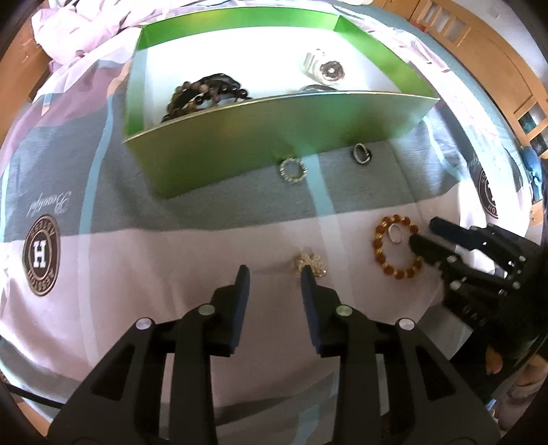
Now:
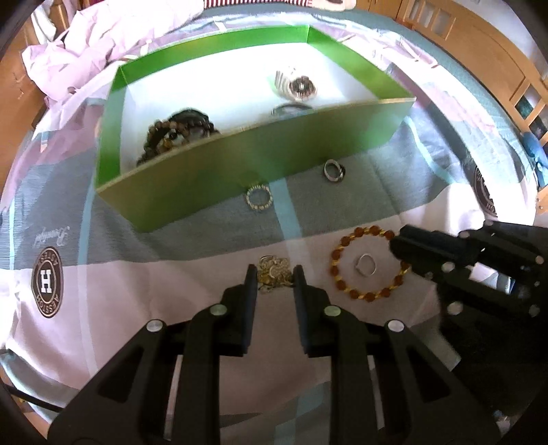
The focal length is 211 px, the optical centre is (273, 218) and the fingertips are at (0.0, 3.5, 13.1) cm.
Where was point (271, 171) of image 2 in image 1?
[303, 146]
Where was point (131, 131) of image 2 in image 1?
[151, 93]
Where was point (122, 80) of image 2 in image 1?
[144, 41]
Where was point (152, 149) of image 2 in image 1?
[179, 109]
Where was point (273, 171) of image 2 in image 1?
[305, 146]
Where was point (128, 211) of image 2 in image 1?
[151, 171]
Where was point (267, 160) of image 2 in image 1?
[299, 134]
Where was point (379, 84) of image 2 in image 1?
[403, 78]
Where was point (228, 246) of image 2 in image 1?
[261, 218]
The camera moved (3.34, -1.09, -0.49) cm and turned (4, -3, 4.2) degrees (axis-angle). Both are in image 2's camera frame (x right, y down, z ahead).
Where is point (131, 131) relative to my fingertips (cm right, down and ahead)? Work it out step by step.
In image 1: (151, 93)
Lens distortion: too large to triangulate
Depth ≈ 17.9 cm
Right of the camera ≈ -15.7 cm
Down from the camera ≈ -9.6 cm
From the fingertips = (right, down, depth) - fingertips = (-15.7, -9.6, 17.9) - (0.0, 3.5, 13.1) = (-15.7, -13.1, 4.8) cm
Is that point where the fingertips would close? no
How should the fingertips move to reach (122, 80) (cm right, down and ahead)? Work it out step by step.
In image 1: (144, 41)
Lens distortion: too large to triangulate
Depth ≈ 16.0 cm
Right of the camera ≈ -18.1 cm
Down from the camera ≈ -16.4 cm
From the fingertips = (right, down, depth) - fingertips = (-18.1, -16.4, 16.0) - (0.0, 3.5, 13.1) = (-18.1, -19.9, 2.9) cm
Is that point where the fingertips would close? no
